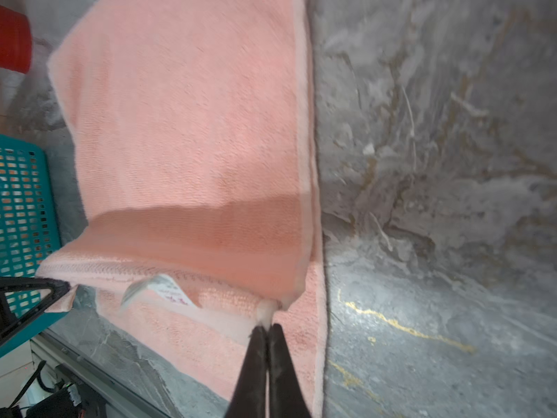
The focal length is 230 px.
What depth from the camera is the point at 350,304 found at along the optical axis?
15.0 cm

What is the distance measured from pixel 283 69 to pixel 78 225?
385 millimetres

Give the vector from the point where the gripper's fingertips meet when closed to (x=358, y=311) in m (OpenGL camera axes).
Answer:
(0.055, -0.011, -0.053)

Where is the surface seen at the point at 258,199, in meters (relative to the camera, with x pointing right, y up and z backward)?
(-0.015, 0.007, -0.163)

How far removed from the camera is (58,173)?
0.37 meters

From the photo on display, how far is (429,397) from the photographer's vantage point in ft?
0.44

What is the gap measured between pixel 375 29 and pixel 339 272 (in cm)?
13.1

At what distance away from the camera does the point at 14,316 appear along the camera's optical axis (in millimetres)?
235

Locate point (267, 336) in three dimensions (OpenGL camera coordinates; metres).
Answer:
(-0.004, -0.043, -0.085)

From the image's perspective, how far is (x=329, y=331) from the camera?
6.26 inches

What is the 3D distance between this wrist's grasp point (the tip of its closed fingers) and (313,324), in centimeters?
7.9

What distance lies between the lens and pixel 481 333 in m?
0.12

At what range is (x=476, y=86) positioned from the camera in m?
0.11

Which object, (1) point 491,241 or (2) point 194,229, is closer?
(1) point 491,241

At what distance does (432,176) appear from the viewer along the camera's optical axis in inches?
4.82

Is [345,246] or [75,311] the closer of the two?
[345,246]

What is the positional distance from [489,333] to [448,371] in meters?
0.03

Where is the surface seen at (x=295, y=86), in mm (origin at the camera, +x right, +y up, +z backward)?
(10, 72, -146)

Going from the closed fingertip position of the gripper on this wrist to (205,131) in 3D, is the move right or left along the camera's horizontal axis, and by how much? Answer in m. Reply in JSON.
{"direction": "left", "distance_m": 0.050}

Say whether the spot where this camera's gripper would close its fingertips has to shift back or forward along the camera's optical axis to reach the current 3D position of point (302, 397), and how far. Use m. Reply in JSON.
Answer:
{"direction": "back", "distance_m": 0.033}

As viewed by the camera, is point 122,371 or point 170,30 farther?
point 122,371

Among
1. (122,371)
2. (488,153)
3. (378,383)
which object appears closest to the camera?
(488,153)

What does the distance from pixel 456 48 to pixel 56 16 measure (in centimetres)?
48.9

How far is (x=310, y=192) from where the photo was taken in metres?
0.15

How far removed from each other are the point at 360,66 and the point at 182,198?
0.515ft

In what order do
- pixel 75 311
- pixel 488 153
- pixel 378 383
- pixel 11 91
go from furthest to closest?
pixel 11 91
pixel 75 311
pixel 378 383
pixel 488 153

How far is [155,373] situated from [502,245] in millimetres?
345
